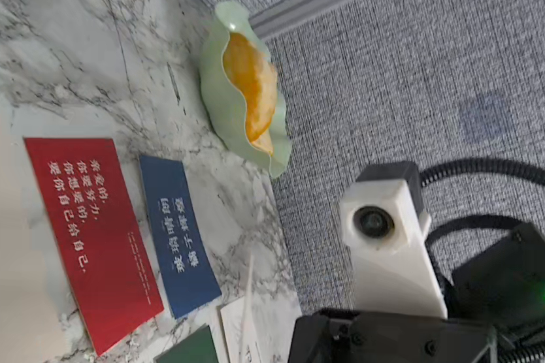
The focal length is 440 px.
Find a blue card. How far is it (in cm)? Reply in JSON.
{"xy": [190, 279], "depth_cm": 42.3}
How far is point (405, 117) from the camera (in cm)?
71.6
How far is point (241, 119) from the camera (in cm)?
50.5
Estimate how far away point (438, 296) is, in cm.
22.3
